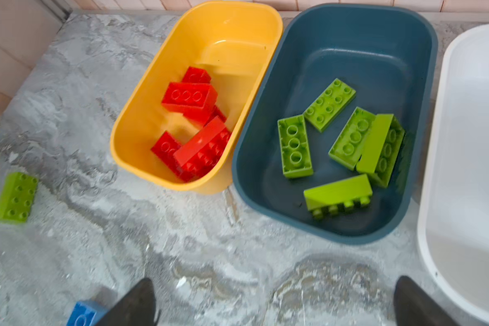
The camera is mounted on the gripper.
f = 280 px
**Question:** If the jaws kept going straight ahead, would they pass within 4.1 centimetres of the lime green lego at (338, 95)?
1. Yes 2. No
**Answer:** 2

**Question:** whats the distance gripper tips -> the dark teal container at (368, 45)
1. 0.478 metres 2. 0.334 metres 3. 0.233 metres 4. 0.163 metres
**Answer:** 2

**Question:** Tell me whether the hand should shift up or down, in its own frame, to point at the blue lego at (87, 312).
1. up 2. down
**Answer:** 2

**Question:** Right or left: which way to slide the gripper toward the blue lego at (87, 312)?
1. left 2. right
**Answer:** 1

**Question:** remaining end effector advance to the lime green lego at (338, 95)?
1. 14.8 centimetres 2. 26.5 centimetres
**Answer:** 2

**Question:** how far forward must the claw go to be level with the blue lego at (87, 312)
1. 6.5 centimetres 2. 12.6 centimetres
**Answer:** 2

